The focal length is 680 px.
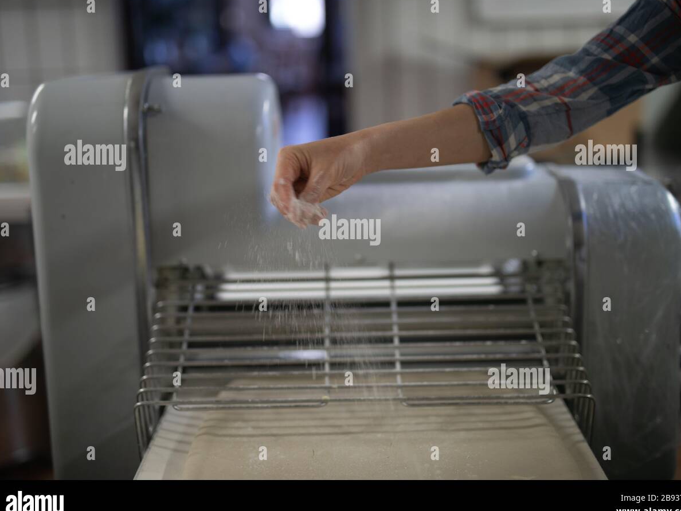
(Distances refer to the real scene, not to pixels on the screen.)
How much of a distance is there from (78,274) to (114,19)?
10.3 feet

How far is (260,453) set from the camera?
32.8 inches

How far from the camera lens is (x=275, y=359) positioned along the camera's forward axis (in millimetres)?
957

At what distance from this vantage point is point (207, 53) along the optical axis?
3961 mm

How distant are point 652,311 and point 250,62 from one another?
3.26 meters

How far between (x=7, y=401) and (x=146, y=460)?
1024mm

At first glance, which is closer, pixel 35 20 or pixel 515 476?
pixel 515 476

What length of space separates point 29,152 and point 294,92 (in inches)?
111

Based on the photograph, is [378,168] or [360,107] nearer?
[378,168]

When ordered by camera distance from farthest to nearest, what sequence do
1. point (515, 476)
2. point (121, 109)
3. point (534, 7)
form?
1. point (534, 7)
2. point (121, 109)
3. point (515, 476)

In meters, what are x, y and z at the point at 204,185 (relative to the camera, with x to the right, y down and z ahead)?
(-0.20, -0.10, 1.01)

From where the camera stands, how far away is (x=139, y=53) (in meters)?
3.78

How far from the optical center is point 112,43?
3.71 meters

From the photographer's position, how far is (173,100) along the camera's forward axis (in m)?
1.01

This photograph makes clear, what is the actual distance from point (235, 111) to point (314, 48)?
9.20ft

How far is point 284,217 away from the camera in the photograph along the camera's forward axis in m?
0.80

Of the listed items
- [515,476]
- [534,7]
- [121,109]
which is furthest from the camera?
[534,7]

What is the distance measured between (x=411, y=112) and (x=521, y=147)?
9.09 feet

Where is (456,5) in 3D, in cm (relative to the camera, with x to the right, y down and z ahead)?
(59, -127, 345)

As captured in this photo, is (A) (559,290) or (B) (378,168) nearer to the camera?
(B) (378,168)

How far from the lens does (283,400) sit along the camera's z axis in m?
0.89

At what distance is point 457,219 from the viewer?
3.40ft

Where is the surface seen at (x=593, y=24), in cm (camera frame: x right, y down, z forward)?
(129, -118, 346)
